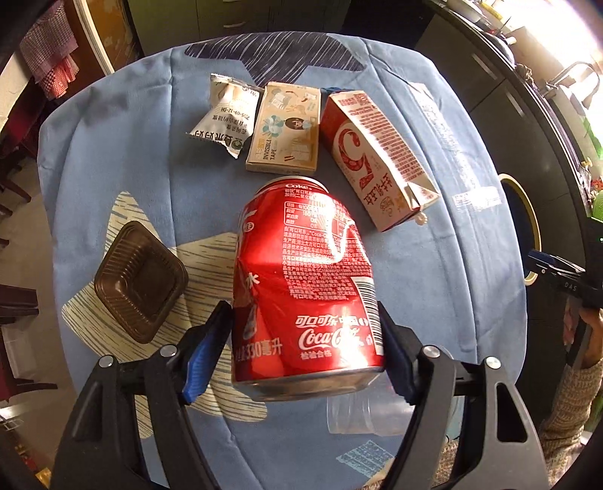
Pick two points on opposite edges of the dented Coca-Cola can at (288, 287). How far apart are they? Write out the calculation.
True size ≈ 6.2 cm
Opposite edges: (233, 292), (373, 281)
Size in pixels = √((373 - 233)² + (292 - 281)²) = 140 px
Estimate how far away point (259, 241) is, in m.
0.098
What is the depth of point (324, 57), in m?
0.223
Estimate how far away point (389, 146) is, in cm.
15.3
